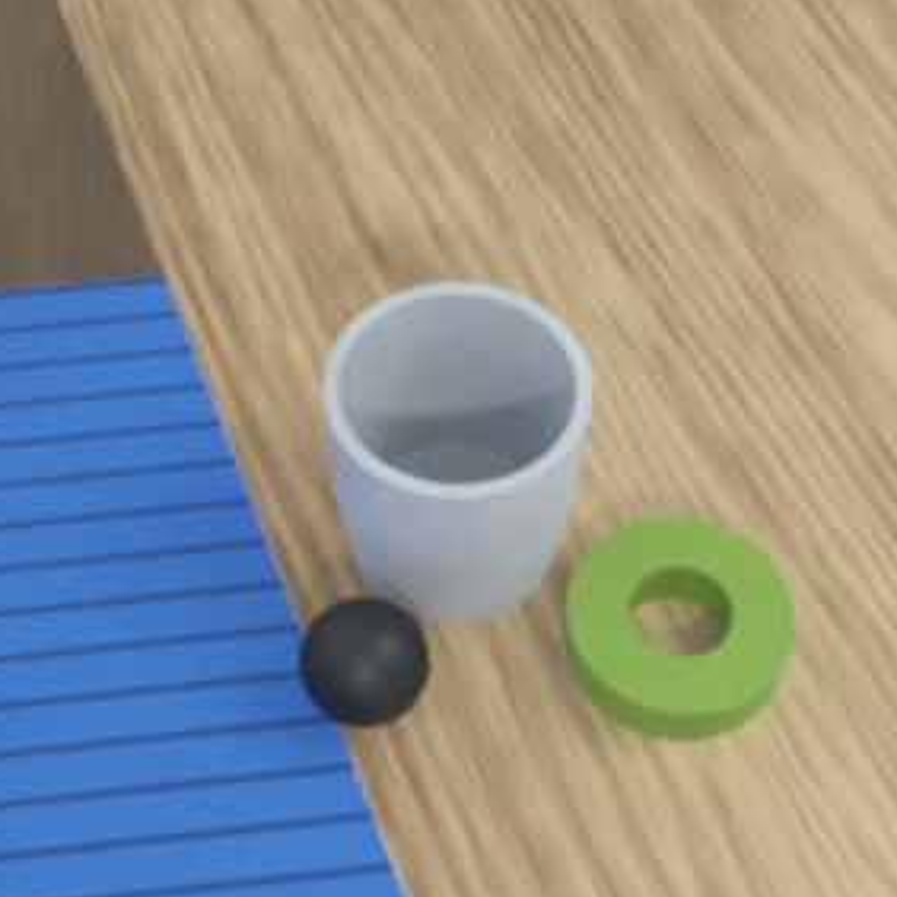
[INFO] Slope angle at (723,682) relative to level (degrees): 0°
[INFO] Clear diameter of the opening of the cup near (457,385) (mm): 69 millimetres
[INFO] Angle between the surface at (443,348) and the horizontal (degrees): 88°
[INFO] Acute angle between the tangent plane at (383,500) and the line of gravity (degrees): 1°
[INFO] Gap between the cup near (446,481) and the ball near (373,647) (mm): 9 millimetres
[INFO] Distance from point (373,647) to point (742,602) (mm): 117 millimetres
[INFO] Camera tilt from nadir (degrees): 35°
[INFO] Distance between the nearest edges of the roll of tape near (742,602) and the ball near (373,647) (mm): 44 millimetres
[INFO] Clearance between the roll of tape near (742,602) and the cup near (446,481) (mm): 9 millimetres
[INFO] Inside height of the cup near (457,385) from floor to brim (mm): 71 millimetres
